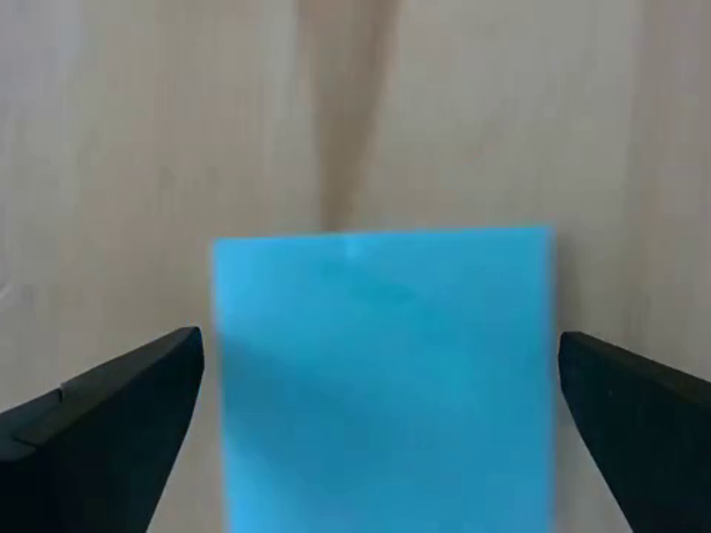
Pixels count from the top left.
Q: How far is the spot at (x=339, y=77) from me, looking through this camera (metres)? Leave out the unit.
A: 0.110
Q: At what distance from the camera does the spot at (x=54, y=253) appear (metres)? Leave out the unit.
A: 0.108
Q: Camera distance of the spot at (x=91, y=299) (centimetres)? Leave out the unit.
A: 10.9
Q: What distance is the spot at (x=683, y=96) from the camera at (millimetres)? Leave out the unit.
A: 115
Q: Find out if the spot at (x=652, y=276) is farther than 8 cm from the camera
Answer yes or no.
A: Yes
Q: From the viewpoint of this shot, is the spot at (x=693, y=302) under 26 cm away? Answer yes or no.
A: Yes
